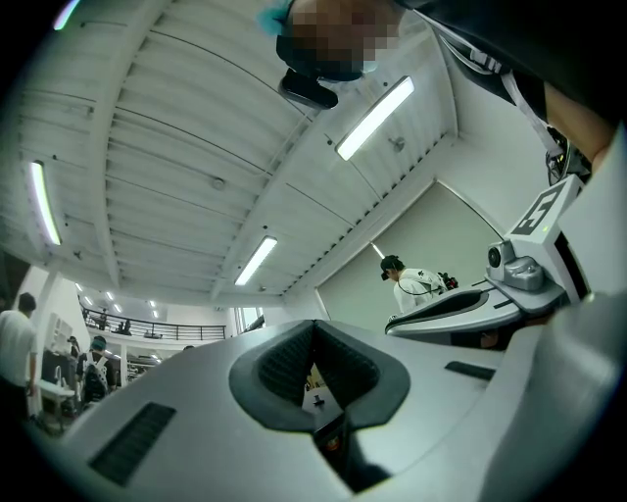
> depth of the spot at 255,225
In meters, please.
2.33
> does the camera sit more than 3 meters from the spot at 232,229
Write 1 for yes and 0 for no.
0
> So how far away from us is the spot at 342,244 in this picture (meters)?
3.60
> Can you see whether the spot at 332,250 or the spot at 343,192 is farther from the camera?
spot at 332,250
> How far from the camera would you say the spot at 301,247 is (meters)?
3.31
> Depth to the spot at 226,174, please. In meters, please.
1.65
